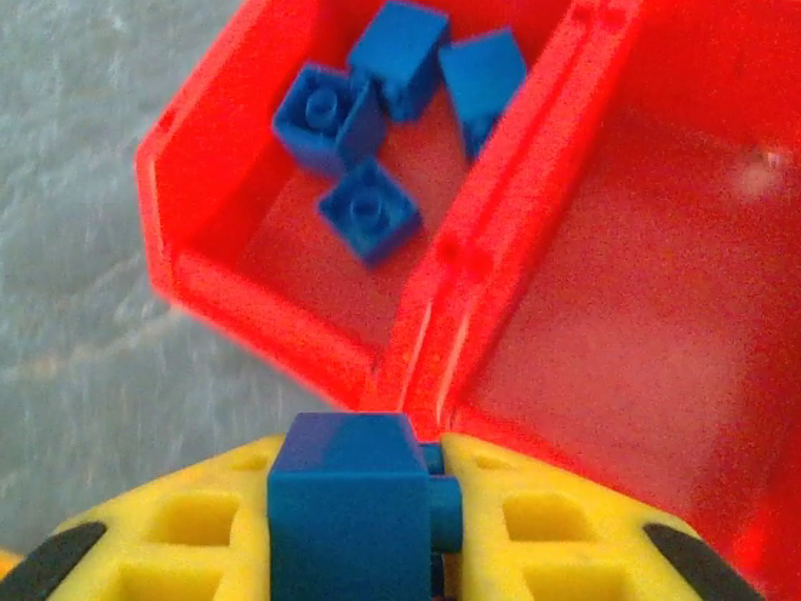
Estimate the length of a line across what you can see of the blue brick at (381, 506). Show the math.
Physical size ≈ 2.4 cm
Edges: (267, 506), (460, 506)
Apparent size = 460 - 267 = 193 px
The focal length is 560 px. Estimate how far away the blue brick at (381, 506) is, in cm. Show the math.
Distance = focal length * physical size / apparent size = 560 * 2.4 / 193 = 7.0 cm
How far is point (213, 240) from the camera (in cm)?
23.8
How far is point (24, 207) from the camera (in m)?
0.304
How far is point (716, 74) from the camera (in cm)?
19.7
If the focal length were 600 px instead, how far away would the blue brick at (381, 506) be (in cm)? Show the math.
Distance = focal length * physical size / apparent size = 600 * 2.4 / 193 = 7.5 cm
